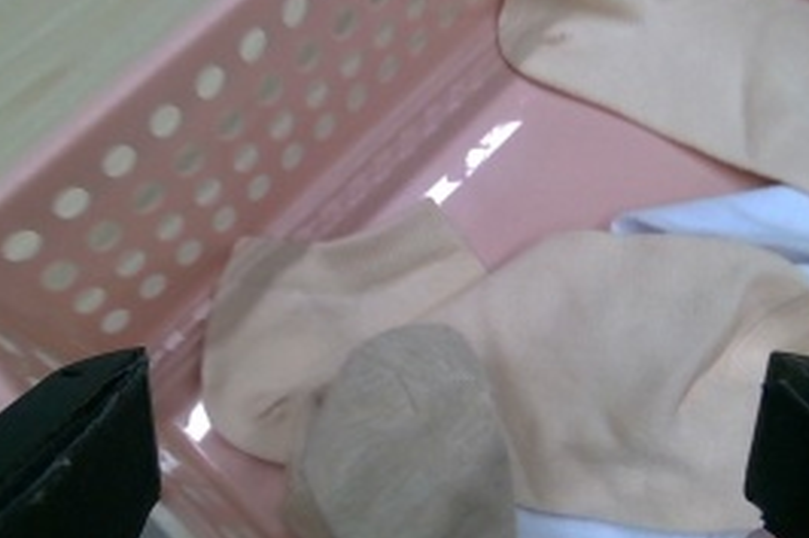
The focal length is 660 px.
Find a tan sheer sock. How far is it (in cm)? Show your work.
Pixel: (418, 481)
Opposite edges: (305, 537), (513, 511)
Apparent size = sqrt((513 - 305)^2 + (537 - 511)^2) = 210 px
True size: about 4.6 cm
Depth = focal length * true size / apparent size = 660 * 4.6 / 210 = 14.5 cm
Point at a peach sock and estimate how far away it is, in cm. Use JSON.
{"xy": [646, 357], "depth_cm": 17.5}
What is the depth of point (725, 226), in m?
0.202
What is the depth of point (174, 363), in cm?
21.0
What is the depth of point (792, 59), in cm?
22.7
